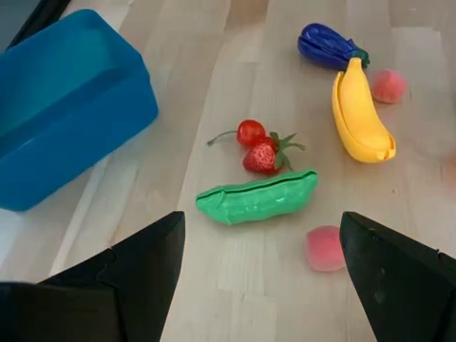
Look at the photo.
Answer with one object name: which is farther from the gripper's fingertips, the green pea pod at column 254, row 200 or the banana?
banana
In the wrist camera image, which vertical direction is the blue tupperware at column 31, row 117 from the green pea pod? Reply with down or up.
up
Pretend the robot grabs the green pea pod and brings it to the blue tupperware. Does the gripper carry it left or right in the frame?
left
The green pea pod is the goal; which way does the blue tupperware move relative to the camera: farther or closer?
closer
